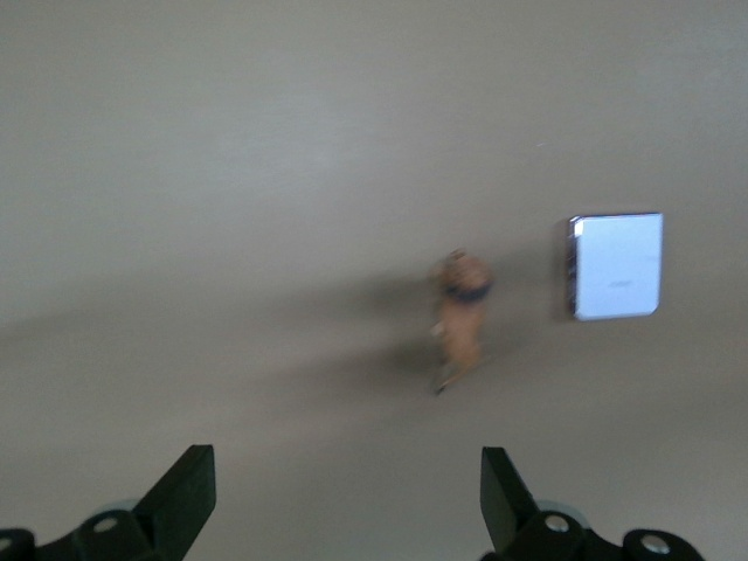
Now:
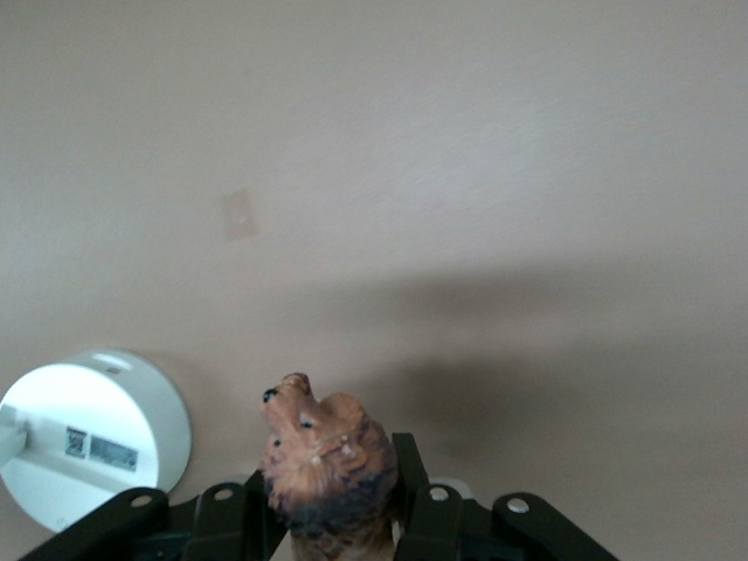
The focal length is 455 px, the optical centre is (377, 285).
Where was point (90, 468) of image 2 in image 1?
out of view
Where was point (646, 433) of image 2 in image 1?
[270, 312]
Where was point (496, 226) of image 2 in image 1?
[139, 169]
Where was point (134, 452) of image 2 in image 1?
out of view
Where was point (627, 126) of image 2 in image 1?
[221, 93]
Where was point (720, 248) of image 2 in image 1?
[295, 177]
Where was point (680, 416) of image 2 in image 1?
[290, 298]
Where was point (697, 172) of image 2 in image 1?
[272, 124]
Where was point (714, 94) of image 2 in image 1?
[274, 70]
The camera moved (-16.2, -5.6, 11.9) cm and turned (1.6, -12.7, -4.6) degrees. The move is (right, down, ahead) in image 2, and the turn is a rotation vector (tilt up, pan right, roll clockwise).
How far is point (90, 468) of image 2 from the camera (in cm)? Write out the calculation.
Match in image 1: out of view, so can't triangulate
Depth by eye ≈ 29.1 cm
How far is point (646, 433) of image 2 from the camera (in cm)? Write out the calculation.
Match in image 1: (270, 312)
Lens distortion: small
With the camera's turn undone = (270, 312) rotated by (-1.6, 12.7, 4.6) degrees = (370, 319)
Disparity in x = 370 − 646 = -276 px
Pixels from centre = 370 − 377 = -7 px
Depth = (focal length × move right − pixels from centre × move ahead) / disparity = (455 × (-16.2) − (-7) × 11.9) / (-276) = (-7371 − (-83.3)) / (-276) = -7287.7 / (-276) = 26.4 cm
